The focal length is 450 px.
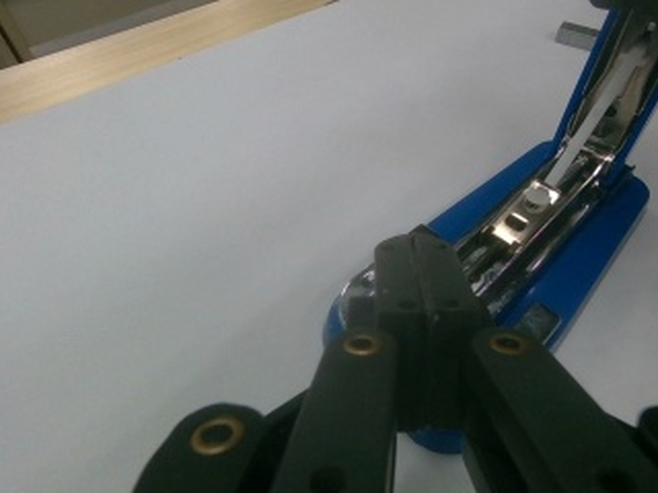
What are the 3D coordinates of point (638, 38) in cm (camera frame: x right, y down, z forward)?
(9.2, -6.2, 12.4)

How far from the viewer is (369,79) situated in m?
0.234

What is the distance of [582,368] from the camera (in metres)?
0.128

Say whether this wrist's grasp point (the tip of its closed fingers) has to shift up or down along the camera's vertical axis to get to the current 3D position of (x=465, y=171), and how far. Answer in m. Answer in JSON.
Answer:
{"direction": "up", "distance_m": 0.040}

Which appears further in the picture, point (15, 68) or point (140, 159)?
point (15, 68)

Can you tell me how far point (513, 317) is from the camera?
0.382 ft

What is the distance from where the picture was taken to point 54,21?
1.164 meters

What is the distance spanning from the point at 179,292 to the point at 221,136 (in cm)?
8.4

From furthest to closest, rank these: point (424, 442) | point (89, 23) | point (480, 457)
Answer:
1. point (89, 23)
2. point (424, 442)
3. point (480, 457)

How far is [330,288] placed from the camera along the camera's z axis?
0.151 metres

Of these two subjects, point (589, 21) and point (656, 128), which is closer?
point (656, 128)

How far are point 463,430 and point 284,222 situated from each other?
0.111 meters

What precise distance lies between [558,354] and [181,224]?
0.453ft

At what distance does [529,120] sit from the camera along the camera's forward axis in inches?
8.21

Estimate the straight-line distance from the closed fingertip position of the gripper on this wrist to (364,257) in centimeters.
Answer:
4.8

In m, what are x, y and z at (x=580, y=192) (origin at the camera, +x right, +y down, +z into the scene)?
(0.080, -0.017, 0.134)

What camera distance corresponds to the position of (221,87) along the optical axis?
0.232m

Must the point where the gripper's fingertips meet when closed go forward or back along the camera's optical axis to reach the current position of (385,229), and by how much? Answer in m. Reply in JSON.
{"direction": "forward", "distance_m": 0.056}

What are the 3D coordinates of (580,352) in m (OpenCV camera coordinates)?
(0.078, 0.033, 0.131)

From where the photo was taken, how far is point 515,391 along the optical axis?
0.060 m

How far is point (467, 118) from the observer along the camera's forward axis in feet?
0.690

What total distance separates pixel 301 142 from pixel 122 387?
0.395 feet

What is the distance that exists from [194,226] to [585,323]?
141mm

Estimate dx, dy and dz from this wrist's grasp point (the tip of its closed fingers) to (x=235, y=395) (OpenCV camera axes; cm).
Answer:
(-4.6, 3.5, 1.7)

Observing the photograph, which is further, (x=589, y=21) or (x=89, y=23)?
(x=89, y=23)

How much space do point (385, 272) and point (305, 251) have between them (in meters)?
0.073

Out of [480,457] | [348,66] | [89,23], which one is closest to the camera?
[480,457]
